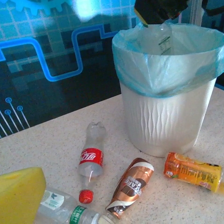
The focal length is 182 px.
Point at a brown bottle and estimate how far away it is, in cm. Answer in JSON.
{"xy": [131, 184], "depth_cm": 39.1}
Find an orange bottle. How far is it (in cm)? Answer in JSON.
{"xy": [192, 171], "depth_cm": 40.9}
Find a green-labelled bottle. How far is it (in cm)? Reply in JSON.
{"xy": [68, 212], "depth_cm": 36.0}
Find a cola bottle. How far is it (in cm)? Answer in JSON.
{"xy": [91, 156], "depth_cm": 45.2}
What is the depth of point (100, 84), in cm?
72.9
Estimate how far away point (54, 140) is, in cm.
59.2
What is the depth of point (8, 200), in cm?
6.8
